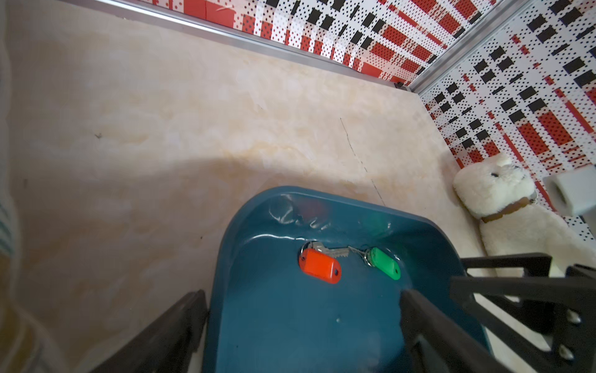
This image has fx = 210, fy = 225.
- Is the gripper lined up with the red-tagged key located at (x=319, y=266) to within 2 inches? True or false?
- false
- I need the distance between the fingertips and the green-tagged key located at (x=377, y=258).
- about 6.8 inches
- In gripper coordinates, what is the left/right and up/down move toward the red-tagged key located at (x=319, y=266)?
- 0.7 inches right, 2.7 inches down
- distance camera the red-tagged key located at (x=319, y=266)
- about 7.9 inches
